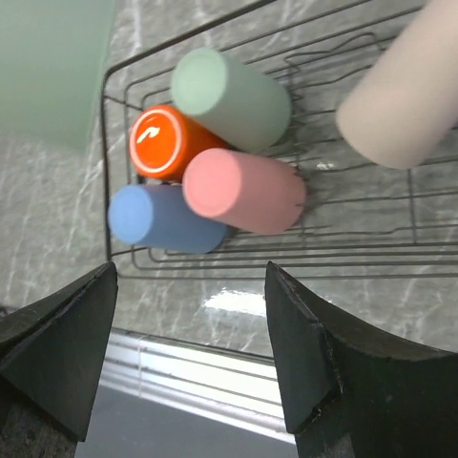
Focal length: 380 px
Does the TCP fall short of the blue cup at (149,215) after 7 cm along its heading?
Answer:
Yes
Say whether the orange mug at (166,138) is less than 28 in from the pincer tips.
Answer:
Yes
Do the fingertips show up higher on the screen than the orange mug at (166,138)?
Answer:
No
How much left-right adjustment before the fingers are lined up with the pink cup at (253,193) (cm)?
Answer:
Right by 4.9 cm
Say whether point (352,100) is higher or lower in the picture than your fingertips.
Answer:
Higher
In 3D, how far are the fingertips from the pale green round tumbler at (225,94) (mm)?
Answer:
220 mm
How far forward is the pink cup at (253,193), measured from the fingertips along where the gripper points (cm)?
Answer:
15.1 cm
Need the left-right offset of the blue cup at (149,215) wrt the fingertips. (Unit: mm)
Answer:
Left by 47 mm
